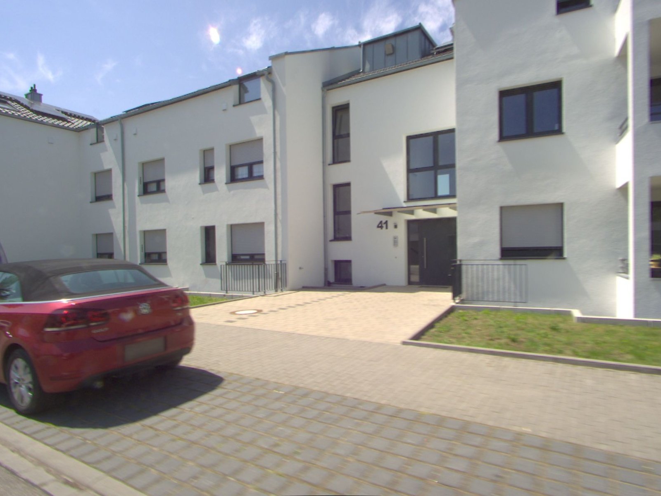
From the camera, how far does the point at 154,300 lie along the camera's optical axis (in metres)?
4.32

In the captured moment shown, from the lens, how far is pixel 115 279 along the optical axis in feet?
14.8

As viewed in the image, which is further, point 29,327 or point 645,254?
point 645,254

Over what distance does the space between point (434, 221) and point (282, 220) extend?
5158mm

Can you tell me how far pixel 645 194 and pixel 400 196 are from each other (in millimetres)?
7342

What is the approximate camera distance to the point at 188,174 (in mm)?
16147

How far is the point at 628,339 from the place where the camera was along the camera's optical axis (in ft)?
19.8

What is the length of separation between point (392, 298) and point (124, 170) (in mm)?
13827

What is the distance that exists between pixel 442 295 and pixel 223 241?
324 inches

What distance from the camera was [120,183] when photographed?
18.5m

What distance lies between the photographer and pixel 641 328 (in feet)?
22.8

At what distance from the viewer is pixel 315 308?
31.3 ft

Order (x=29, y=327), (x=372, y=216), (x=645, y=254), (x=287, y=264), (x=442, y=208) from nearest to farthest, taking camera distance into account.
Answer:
(x=29, y=327)
(x=645, y=254)
(x=442, y=208)
(x=287, y=264)
(x=372, y=216)

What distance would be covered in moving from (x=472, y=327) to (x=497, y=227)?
3968 millimetres

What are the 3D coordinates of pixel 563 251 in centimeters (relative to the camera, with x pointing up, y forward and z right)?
(-8, 991, 569)

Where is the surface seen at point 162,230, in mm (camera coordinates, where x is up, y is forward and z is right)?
(708, 17295, -7144)

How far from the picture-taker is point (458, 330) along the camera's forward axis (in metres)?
7.07

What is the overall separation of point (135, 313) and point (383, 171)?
454 inches

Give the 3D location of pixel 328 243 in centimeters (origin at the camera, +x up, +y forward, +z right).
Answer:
(18, 1569, -9)

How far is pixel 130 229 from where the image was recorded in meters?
18.1

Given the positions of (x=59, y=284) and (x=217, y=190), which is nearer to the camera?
(x=59, y=284)

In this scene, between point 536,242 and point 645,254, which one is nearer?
point 645,254

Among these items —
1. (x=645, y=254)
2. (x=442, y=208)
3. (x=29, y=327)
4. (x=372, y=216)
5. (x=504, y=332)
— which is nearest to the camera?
(x=29, y=327)
